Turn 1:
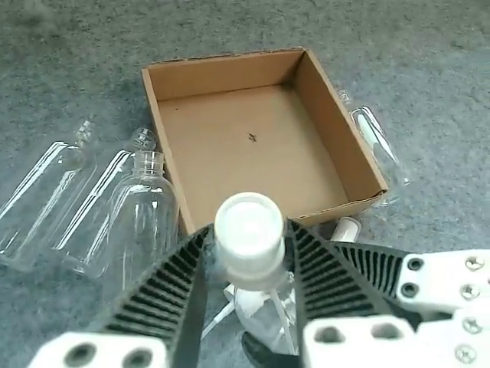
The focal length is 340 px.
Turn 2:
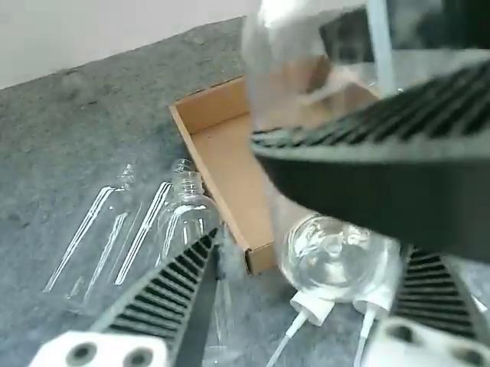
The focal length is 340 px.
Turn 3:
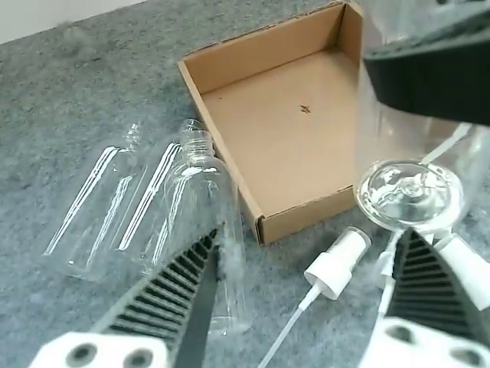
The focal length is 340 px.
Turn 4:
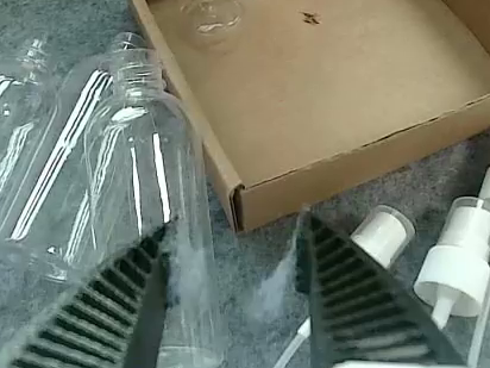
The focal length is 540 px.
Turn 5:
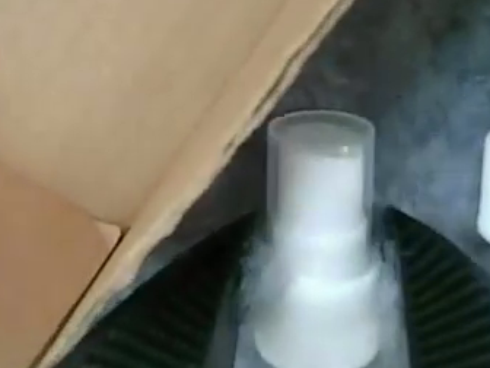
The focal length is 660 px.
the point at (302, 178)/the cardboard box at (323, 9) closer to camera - The cardboard box at (323, 9).
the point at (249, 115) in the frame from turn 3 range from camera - 11.2 in.
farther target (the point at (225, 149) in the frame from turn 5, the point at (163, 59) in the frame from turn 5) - The point at (163, 59) in the frame from turn 5.
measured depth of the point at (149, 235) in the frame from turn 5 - 3.3 in.
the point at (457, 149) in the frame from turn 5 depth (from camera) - 4.5 in.
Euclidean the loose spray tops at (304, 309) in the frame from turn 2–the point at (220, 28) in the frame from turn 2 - 13.7 in.
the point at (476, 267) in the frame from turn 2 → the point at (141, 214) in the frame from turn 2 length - 9.5 in.
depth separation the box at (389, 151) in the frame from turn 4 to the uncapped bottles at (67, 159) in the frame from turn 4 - 1.3 in.
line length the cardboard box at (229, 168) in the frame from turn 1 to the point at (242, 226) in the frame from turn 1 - 6.5 in.
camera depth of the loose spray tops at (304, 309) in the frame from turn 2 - 8.1 in.
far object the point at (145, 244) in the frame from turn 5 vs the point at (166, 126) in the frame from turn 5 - The point at (166, 126) in the frame from turn 5.
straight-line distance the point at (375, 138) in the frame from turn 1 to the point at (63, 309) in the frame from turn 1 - 10.6 in.
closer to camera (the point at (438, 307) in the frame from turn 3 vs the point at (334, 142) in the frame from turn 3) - The point at (438, 307) in the frame from turn 3.
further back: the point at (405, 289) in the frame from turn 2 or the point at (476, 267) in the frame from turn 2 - The point at (476, 267) in the frame from turn 2.
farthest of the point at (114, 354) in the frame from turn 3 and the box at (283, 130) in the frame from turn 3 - The box at (283, 130) in the frame from turn 3.
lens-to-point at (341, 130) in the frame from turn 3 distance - 10.6 in.
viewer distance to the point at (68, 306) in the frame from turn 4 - 3.9 in.
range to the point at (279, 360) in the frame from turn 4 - 7.9 in.
